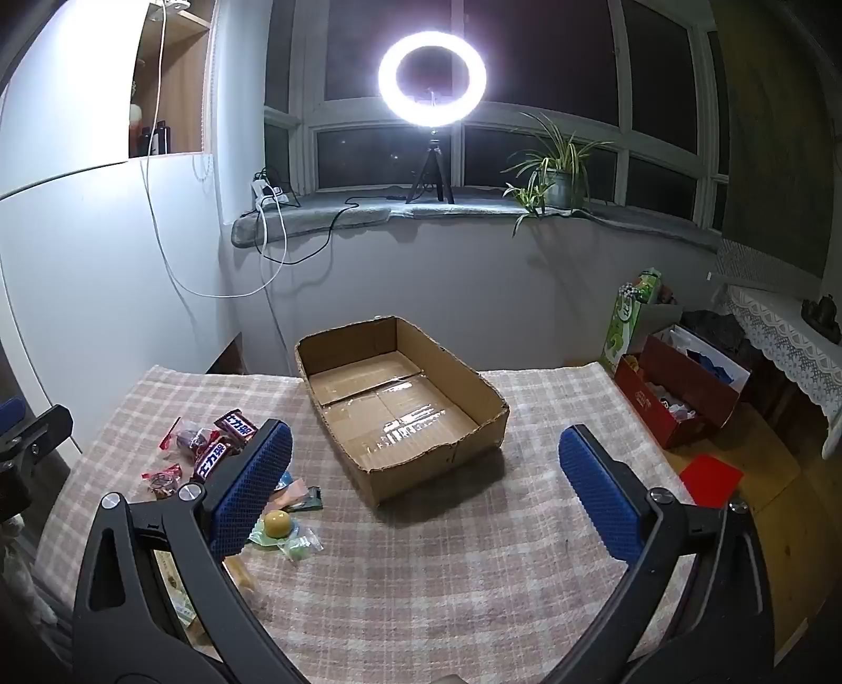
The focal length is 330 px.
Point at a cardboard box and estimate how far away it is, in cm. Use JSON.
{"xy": [404, 412], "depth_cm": 39.0}
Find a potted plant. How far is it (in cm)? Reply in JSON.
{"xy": [559, 164], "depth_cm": 63.5}
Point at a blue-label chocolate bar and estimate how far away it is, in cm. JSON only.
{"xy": [232, 423], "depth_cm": 33.3}
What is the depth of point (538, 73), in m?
1.10
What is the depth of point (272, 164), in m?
1.08
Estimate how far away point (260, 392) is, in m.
0.42
